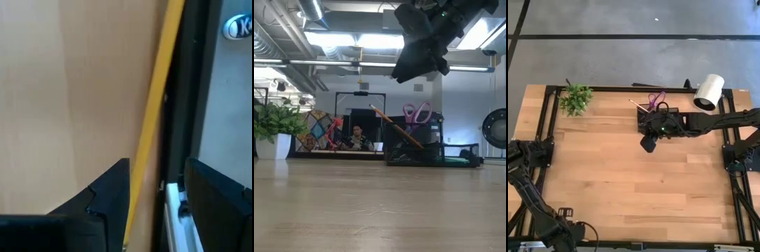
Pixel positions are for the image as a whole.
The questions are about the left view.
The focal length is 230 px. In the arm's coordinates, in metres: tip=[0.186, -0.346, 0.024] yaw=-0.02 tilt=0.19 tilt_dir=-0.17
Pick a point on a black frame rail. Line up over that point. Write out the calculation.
Black frame rail: pixel (186, 83)
Spot straight below the gripper: (143, 152)
Error right in the image ≈ 0.022 m
Error up in the image ≈ 0.037 m
Image right, in the arm's axes = (cos(yaw), sin(yaw)) = (cos(-0.02), sin(-0.02)) = (1.000, -0.020)
Image up, in the arm's axes = (-sin(yaw), cos(yaw)) = (0.020, 1.000)
Move = error right * image right + error up * image up = 0.022 * (1.000, -0.020) + 0.037 * (0.020, 1.000) = (0.023, 0.037) m
Target = tip + move = (0.186, -0.346) + (0.023, 0.037) = (0.209, -0.309) m
Length of the move = sqrt(0.023^2 + 0.037^2) = 0.044 m
Lined up already (within 0.02 m)? 0.044 >= 0.02, so no
